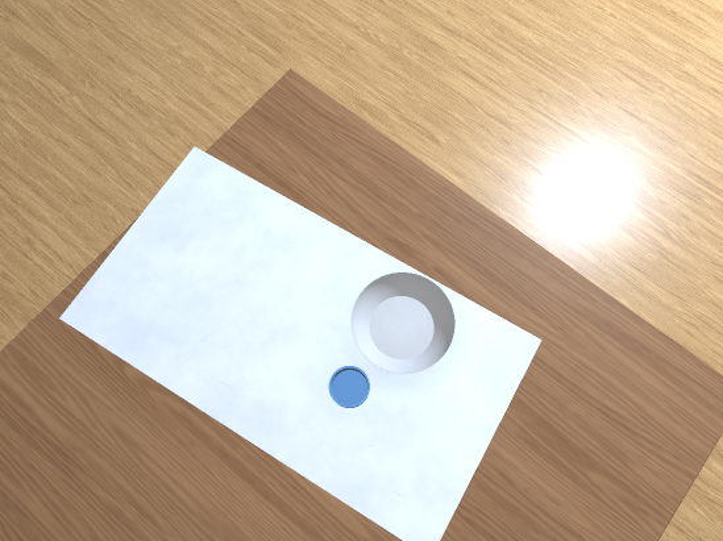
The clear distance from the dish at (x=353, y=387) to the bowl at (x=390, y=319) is 16 millimeters.
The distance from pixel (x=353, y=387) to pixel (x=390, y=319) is 100 millimeters.
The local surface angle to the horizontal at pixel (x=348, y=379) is 1 degree.
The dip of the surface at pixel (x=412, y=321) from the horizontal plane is 0 degrees.
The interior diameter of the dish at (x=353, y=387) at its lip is 46 millimeters.
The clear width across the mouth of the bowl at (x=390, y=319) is 128 millimeters.
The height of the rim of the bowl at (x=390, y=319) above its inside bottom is 33 millimeters.
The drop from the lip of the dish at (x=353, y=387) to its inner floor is 17 millimeters.
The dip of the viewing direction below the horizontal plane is 72 degrees.
